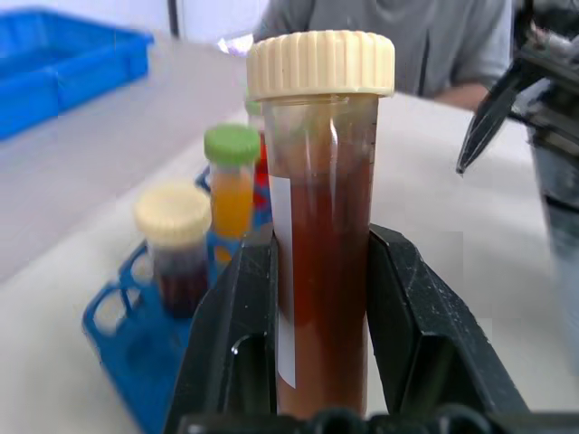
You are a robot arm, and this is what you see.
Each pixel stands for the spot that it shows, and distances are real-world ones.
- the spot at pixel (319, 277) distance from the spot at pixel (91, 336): 173 millimetres.
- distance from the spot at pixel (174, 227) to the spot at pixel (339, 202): 100 millimetres.
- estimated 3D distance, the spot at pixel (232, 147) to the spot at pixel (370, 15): 681 millimetres.
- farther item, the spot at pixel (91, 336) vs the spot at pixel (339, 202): The spot at pixel (91, 336).
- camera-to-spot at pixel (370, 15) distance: 734 millimetres.
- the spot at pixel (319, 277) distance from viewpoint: 82 millimetres.
